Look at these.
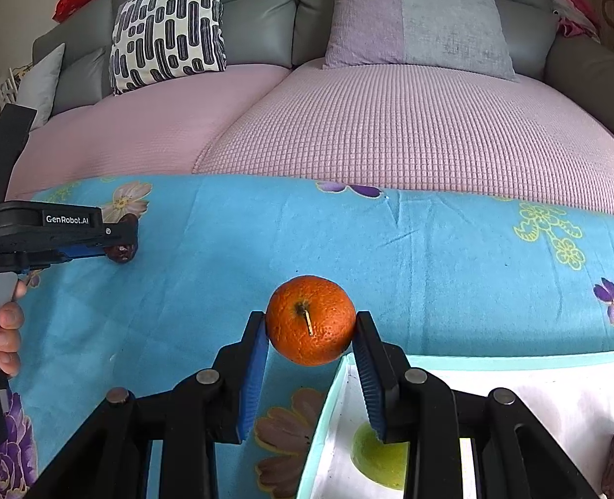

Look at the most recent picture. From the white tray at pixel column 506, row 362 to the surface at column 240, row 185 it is 0.267 metres.
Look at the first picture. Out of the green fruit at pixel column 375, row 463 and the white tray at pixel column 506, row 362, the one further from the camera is the white tray.
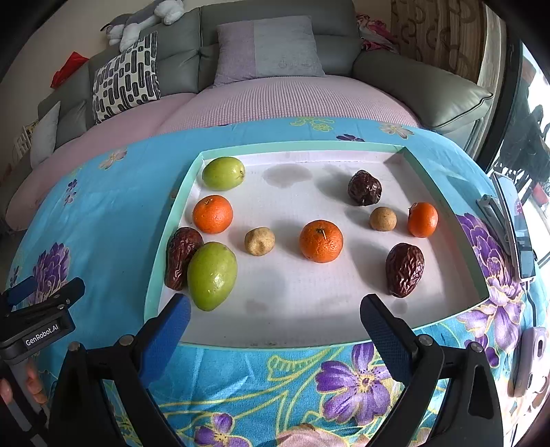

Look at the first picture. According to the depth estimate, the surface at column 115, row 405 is 0.062 metres from the camera.
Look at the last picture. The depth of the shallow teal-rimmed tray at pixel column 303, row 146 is 0.257 metres.
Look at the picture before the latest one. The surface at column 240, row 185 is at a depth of 0.289 metres.
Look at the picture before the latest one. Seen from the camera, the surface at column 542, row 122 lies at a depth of 0.318 metres.
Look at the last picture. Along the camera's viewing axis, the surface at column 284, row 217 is 0.213 metres out.
